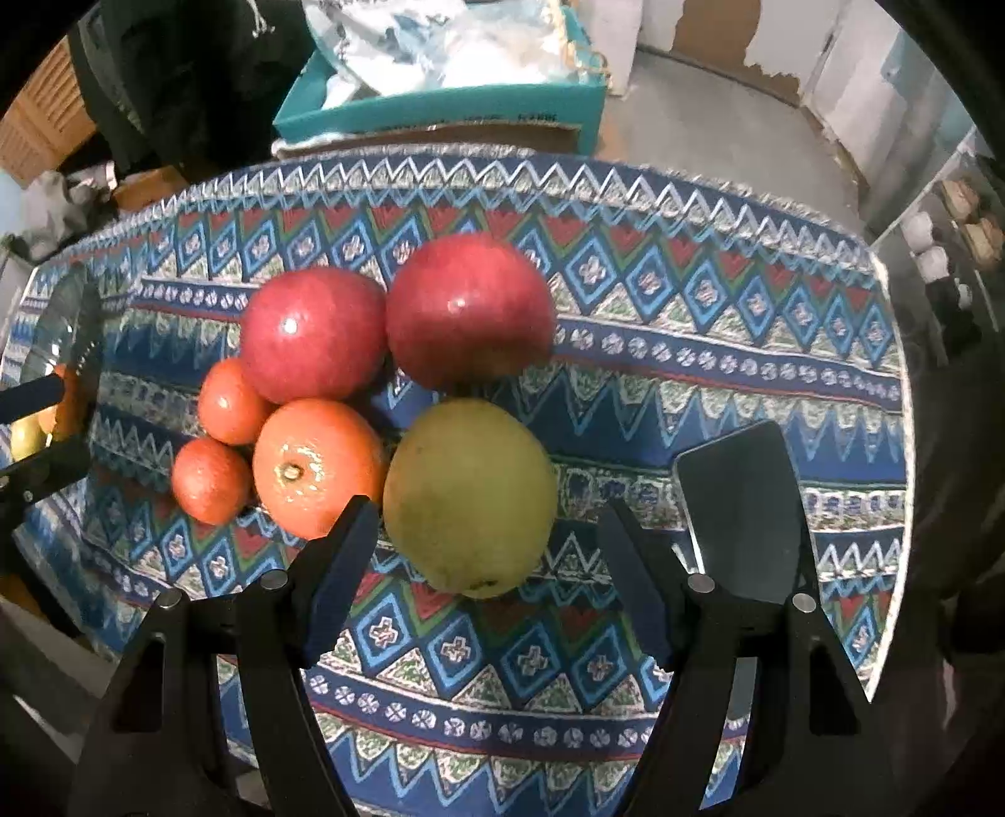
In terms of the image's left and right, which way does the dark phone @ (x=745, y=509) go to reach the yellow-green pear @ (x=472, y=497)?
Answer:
left
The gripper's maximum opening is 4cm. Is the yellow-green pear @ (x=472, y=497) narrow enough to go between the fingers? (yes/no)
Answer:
no
